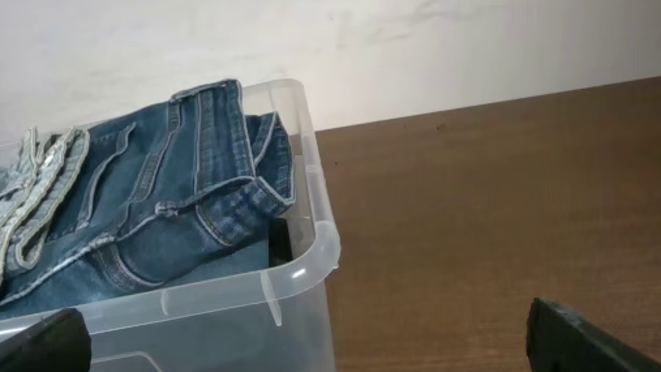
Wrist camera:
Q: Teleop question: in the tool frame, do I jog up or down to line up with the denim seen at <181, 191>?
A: down
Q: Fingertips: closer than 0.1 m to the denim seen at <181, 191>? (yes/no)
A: No.
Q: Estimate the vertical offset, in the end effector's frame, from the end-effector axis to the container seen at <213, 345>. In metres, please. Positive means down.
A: +0.102
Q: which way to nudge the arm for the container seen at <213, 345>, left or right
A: left
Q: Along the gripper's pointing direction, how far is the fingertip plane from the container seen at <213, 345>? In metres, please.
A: 0.093
